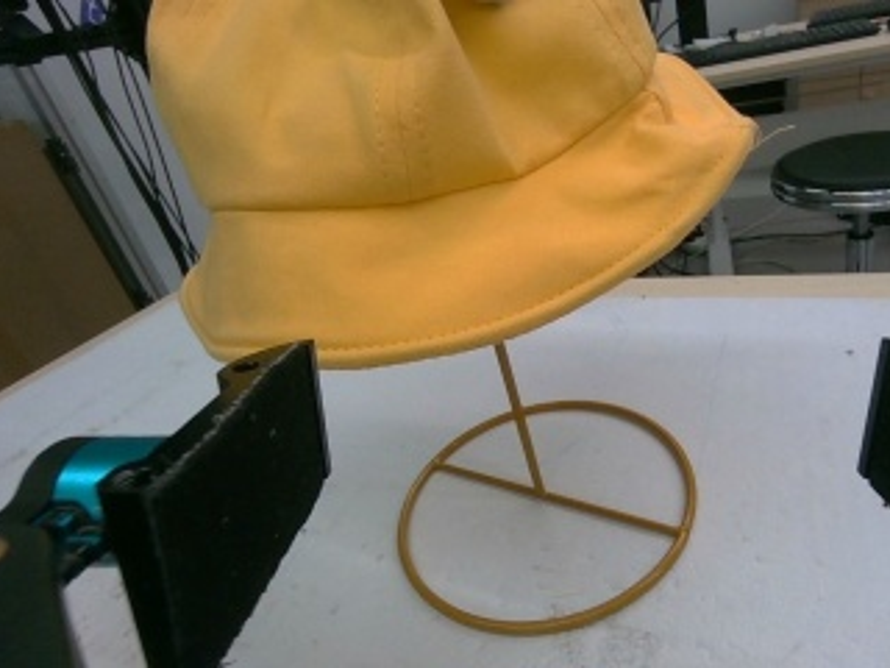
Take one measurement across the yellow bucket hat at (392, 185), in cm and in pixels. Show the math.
Physical size ≈ 15.3 cm
Edges: (196, 185), (727, 185)
Size in pixels = 727 - 196 = 531 px
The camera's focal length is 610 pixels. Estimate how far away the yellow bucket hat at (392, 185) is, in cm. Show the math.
Distance = focal length × physical size / size in pixels = 610 × 15.3 / 531 = 17.6 cm
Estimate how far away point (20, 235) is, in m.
1.75
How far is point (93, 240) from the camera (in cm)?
191.7
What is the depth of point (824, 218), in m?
2.03
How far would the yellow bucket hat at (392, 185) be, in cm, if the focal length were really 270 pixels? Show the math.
Distance = focal length × physical size / size in pixels = 270 × 15.3 / 531 = 7.8 cm
